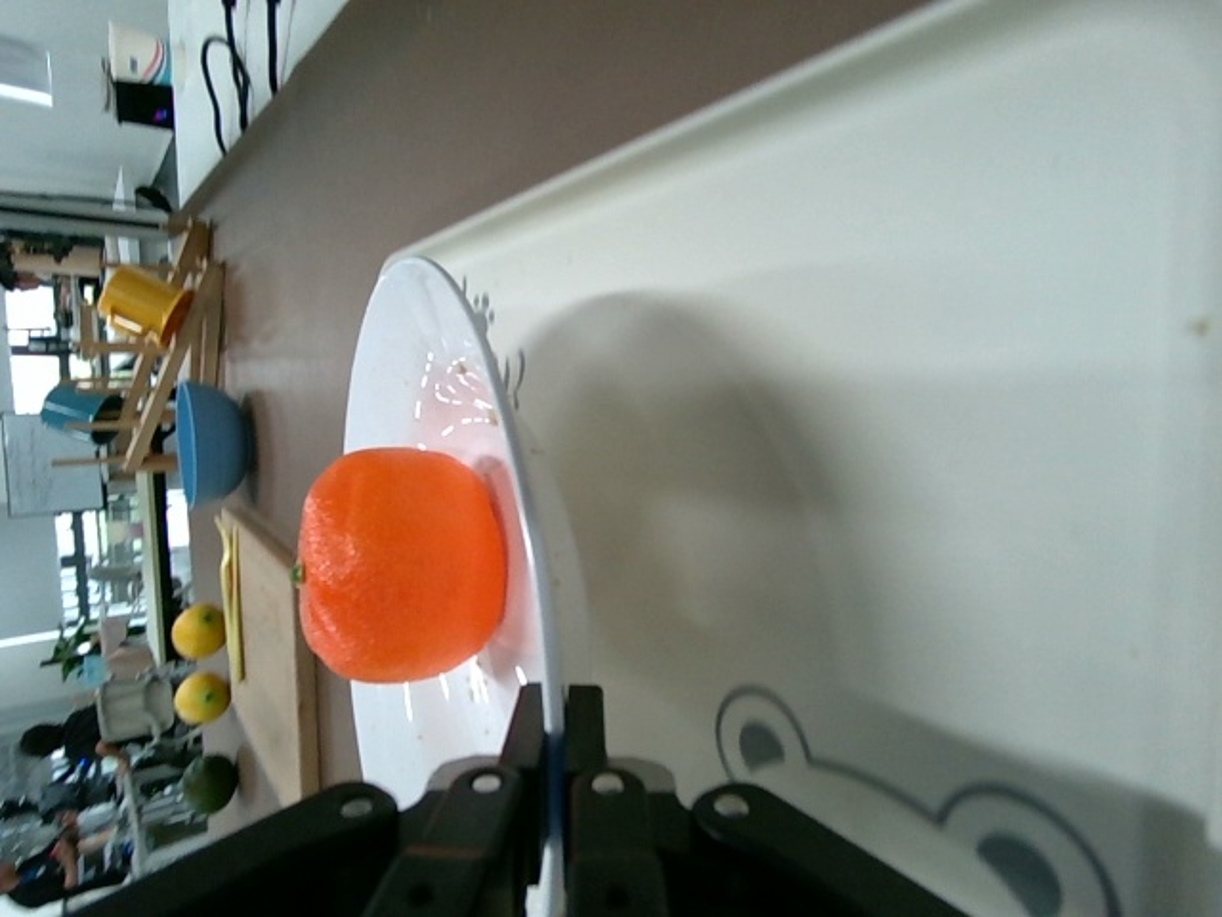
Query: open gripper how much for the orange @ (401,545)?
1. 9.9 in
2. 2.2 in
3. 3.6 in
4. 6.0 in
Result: 2
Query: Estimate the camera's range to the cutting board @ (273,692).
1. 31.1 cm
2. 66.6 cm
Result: 2
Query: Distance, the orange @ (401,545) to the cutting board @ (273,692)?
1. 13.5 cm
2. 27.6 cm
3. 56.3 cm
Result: 3
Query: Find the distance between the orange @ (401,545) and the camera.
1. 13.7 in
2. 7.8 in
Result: 2
